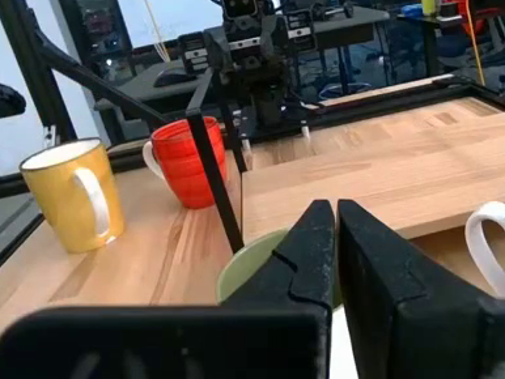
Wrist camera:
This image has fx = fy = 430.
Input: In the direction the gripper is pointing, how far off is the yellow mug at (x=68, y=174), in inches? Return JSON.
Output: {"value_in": 12.9}
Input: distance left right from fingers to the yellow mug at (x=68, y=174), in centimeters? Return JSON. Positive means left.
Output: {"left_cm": 26.0}
